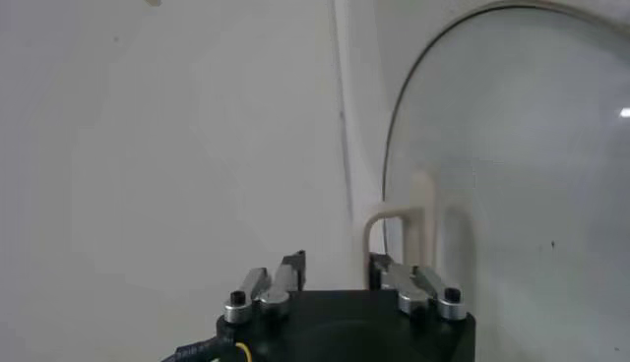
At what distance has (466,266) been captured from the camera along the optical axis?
0.705ft

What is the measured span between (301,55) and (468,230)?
0.38 m

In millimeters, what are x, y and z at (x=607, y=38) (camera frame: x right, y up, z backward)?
(101, 50, -112)

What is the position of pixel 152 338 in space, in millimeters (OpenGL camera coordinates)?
(-269, -250, -518)

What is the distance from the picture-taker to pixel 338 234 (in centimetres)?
53.7

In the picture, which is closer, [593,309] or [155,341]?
[593,309]

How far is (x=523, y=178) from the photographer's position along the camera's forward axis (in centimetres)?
15.7

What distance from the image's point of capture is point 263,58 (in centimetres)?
48.7

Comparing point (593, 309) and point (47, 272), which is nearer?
point (593, 309)

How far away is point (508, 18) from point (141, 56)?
0.48 metres

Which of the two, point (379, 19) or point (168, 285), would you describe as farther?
point (168, 285)

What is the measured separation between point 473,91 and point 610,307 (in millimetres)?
120

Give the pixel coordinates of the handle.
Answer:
[418,212]

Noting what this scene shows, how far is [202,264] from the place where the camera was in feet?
1.69

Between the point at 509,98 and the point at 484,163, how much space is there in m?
0.04

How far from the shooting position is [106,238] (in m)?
0.49

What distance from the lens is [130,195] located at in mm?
486

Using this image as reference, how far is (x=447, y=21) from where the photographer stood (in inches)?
7.99
